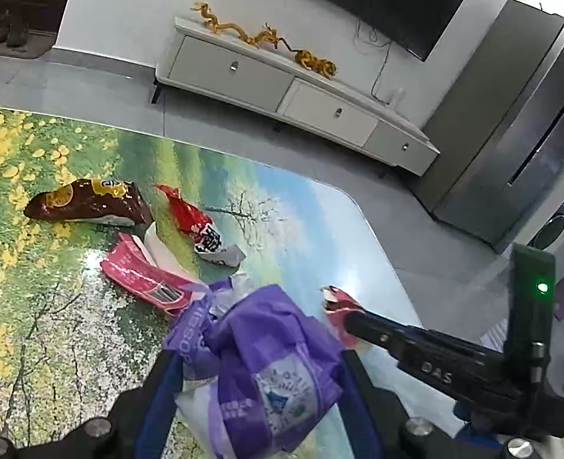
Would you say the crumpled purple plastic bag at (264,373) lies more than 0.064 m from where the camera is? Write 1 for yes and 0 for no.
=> 1
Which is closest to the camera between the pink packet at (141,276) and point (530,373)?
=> The nearer one is point (530,373).
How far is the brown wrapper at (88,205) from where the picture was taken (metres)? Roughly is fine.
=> Maybe 0.26 m.
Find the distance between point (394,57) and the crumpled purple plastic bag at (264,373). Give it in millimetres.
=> About 2404 mm apart.
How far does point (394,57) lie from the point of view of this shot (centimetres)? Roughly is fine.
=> I'd say 207 cm.
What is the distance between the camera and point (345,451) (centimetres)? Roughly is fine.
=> About 23 cm from the camera.
